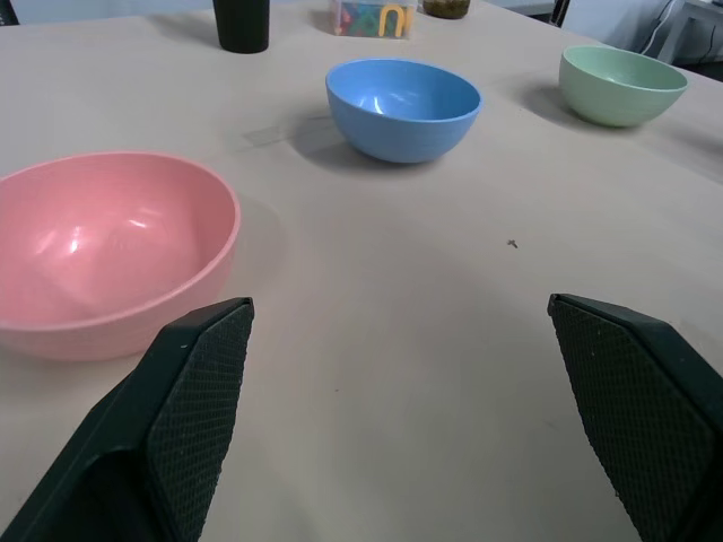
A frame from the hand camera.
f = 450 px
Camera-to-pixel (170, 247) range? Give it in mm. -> 270 millimetres
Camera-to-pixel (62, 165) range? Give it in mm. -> 254 millimetres
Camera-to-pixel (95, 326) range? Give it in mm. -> 173 millimetres
